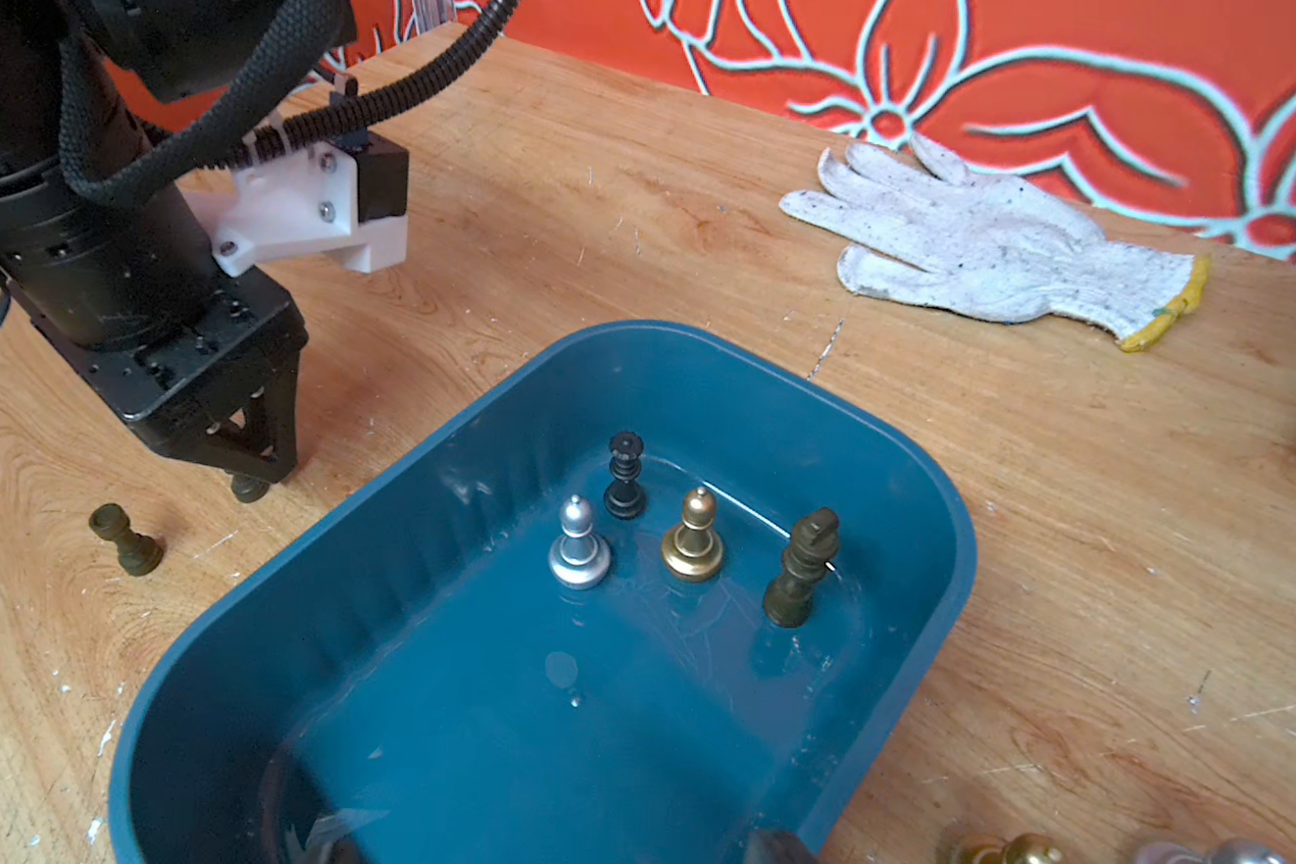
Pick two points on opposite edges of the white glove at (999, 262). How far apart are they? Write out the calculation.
Actual span ≈ 20.1 cm
Endpoints: (824, 187), (1163, 333)
Apparent span = √((1163 - 824)² + (333 - 187)²) = 369 px
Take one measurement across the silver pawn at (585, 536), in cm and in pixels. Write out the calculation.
Actual span ≈ 3.4 cm
Endpoints: (573, 588), (592, 508)
Apparent span = √((592 - 573)² + (588 - 508)²) = 82 px
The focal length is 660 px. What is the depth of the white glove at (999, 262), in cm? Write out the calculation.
Distance = focal length × actual span / apparent span = 660 × 20.1 / 369 = 36.0 cm
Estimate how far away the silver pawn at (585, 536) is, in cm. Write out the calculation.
Distance = focal length × actual span / apparent span = 660 × 3.4 / 82 = 27.4 cm
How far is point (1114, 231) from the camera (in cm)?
39.9
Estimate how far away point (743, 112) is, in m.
0.531
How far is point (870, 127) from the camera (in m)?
0.510
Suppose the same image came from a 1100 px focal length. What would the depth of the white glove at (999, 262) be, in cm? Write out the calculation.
Distance = focal length × actual span / apparent span = 1100 × 20.1 / 369 = 59.9 cm
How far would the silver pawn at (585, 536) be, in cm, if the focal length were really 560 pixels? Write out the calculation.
Distance = focal length × actual span / apparent span = 560 × 3.4 / 82 = 23.2 cm
